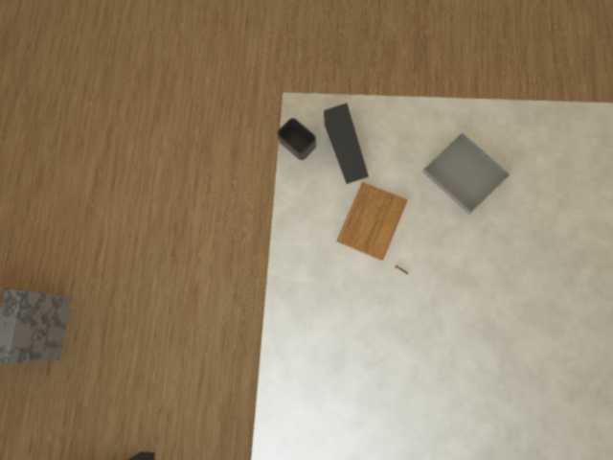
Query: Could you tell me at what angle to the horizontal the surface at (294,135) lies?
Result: 1°
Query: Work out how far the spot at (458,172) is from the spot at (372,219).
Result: 10.1 inches
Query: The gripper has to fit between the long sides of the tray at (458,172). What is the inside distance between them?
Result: 5.4 inches
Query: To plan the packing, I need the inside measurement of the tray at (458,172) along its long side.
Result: 6.1 inches
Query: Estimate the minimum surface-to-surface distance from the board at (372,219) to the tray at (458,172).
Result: 3.3 inches
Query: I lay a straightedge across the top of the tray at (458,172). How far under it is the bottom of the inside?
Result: 0.6 inches
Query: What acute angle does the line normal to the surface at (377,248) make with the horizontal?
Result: 90°
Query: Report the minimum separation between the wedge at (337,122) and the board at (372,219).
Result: 0.3 inches
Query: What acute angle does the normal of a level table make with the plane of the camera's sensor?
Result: 76°
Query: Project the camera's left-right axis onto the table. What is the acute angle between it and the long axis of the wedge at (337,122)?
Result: 72°
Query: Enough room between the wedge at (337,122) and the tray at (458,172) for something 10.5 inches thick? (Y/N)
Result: N
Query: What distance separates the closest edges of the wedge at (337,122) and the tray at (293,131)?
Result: 1.5 inches
